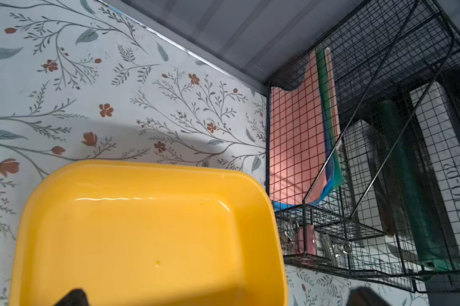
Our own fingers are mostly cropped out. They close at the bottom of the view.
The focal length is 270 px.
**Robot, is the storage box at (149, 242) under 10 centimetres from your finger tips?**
No

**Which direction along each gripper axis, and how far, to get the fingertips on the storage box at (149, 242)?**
Left 7.0 centimetres; down 12.1 centimetres; forward 14.8 centimetres

